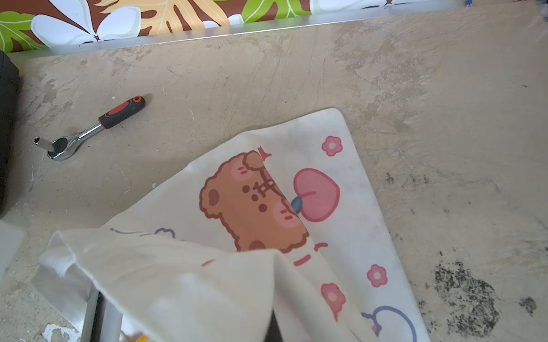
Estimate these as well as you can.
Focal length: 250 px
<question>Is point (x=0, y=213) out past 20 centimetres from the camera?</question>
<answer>yes</answer>
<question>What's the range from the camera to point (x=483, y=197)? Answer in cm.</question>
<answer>approximately 27.1 centimetres</answer>
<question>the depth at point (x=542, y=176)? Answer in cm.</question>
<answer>approximately 27.5 centimetres</answer>
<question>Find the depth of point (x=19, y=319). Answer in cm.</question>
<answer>approximately 26.1 centimetres</answer>
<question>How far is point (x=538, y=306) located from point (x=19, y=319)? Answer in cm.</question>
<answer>approximately 52.2 centimetres</answer>
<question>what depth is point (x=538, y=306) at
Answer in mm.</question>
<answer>approximately 237 millimetres</answer>
